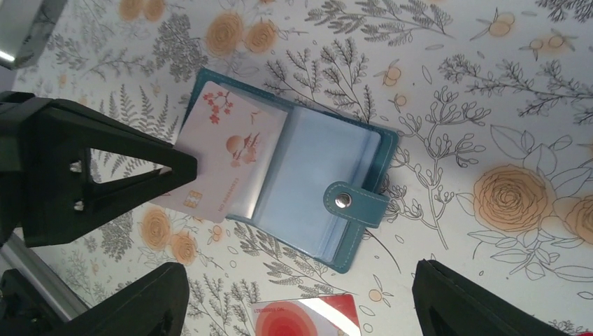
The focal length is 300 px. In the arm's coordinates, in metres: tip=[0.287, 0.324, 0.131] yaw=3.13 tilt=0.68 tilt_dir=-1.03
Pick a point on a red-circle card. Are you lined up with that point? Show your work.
Red-circle card: at (315, 316)
Spot straight below the gripper: (377, 239)
Gap right in the image ≈ -0.047 m
Gap up in the image ≈ -0.057 m
Image right, in the arm's axes = (cos(yaw), sin(yaw)) = (cos(3.13), sin(3.13)) = (-1.000, 0.012)
Image up, in the arm's axes = (-sin(yaw), cos(yaw)) = (-0.012, -1.000)
Move = gap right · image right + gap up · image up = -0.047 · (-1.000, 0.012) + (-0.057) · (-0.012, -1.000) = (0.048, 0.056) m
New position = tip + move = (0.287, 0.324) + (0.048, 0.056) = (0.335, 0.380) m
Length of the move = √(0.048² + 0.056²) = 0.074 m
Lined up (within 0.02 m)? 0.074 ≥ 0.02, so no
